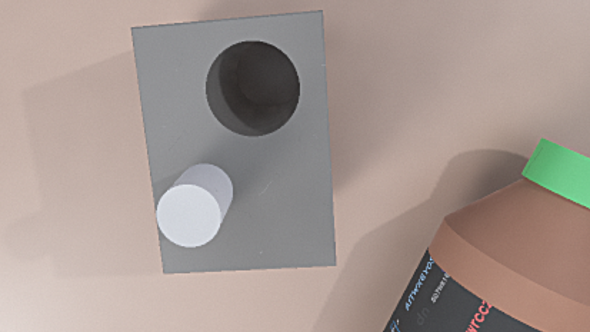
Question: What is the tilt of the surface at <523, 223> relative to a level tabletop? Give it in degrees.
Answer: 54 deg

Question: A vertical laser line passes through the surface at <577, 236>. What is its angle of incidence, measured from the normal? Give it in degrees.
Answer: 35 deg

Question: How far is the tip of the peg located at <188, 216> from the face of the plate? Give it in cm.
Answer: 2.3 cm

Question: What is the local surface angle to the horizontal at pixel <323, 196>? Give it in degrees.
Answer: 1 deg

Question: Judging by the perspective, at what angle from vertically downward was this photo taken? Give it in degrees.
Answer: 12 deg

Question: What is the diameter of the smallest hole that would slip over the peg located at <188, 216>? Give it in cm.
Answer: 1.5 cm

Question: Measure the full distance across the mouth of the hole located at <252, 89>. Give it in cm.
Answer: 2.4 cm

